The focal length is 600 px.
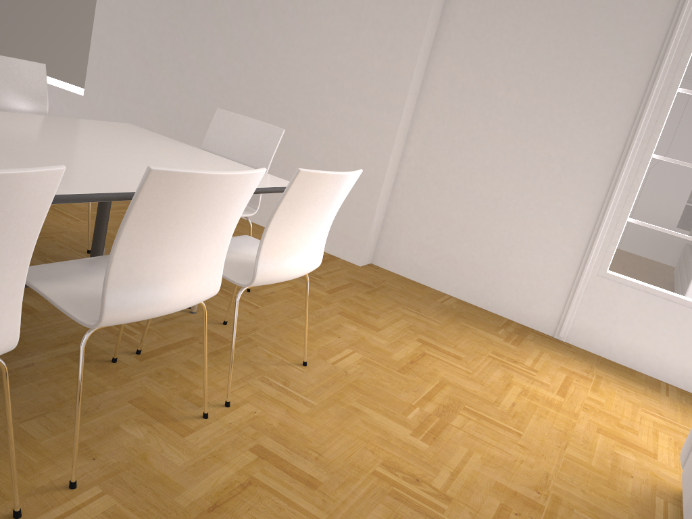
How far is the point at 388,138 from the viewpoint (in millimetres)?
4233

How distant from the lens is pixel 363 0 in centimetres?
421

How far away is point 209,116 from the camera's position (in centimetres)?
497

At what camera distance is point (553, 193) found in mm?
3920

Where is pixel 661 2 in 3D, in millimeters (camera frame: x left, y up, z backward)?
(-1852, 1437, -3521)

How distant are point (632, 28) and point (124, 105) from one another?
414 centimetres

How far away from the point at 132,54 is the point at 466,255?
11.3ft

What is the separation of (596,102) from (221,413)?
296cm

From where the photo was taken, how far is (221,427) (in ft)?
6.87

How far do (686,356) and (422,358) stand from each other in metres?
1.77

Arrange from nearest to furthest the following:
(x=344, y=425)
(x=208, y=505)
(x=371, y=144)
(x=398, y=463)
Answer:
(x=208, y=505), (x=398, y=463), (x=344, y=425), (x=371, y=144)

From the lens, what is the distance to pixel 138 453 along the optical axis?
1.85 metres

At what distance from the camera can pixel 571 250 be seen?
3.90 meters

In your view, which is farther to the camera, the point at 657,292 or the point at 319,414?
the point at 657,292

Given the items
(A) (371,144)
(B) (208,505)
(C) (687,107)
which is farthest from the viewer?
(A) (371,144)

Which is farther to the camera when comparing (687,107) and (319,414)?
(687,107)

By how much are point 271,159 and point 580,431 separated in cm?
203

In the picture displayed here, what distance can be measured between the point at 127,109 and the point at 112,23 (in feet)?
2.56

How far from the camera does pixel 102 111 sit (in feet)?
18.2

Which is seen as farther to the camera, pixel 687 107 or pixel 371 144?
pixel 371 144

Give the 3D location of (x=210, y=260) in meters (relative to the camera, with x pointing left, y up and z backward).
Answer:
(0.42, -0.04, -1.86)

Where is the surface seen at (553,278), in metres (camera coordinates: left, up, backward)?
(-1.38, -0.21, -3.98)

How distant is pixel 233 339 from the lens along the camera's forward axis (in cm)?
220
